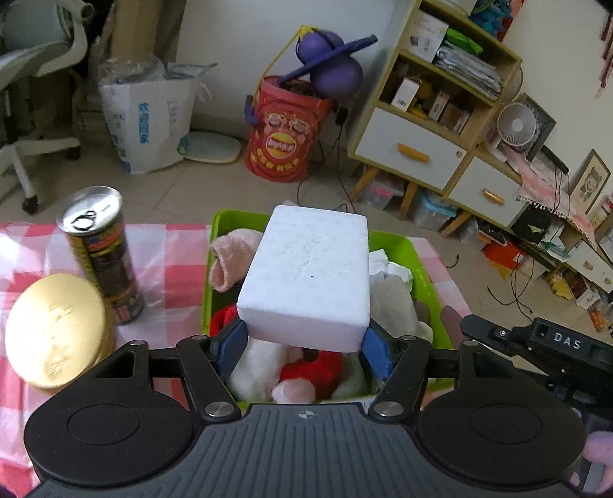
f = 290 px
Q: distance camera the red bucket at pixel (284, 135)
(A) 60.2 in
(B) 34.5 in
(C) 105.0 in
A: B
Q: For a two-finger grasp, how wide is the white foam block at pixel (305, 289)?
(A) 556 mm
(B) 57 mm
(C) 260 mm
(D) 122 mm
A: B
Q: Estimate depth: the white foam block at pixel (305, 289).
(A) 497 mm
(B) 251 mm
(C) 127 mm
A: C
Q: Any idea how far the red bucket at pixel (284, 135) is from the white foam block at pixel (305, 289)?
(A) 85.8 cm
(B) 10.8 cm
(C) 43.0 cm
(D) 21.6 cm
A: A
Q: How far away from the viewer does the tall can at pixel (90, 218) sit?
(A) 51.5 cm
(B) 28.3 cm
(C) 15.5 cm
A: C
